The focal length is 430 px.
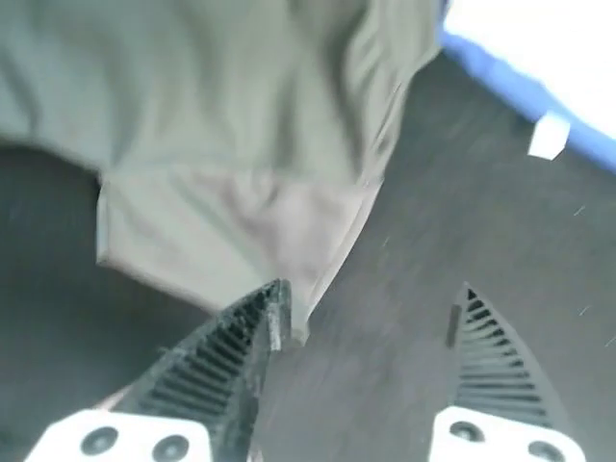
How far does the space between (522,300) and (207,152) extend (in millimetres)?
207

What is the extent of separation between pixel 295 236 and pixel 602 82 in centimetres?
17.8

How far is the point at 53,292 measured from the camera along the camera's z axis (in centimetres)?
23.8

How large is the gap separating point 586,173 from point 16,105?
316 mm

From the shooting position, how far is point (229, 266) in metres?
0.246

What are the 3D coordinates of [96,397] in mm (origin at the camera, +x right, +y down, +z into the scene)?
(-129, 95, 250)

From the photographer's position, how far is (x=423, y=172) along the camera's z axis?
249 mm

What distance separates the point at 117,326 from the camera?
0.804 ft

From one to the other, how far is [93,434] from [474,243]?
22.8 centimetres

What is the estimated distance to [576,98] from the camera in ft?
0.737

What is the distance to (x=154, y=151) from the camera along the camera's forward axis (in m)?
0.231

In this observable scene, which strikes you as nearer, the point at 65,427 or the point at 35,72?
the point at 65,427

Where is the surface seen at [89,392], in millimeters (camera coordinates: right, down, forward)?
(-132, 92, 249)

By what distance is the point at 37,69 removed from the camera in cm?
21.8

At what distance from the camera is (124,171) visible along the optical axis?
23.1 cm

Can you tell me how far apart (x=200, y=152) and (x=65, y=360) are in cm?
14.0

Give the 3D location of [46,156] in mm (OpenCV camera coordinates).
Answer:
(-142, -39, 226)

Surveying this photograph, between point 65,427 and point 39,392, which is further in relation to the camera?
point 39,392

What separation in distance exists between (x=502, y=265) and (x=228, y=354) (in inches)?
8.28

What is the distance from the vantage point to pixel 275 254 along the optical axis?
0.249m
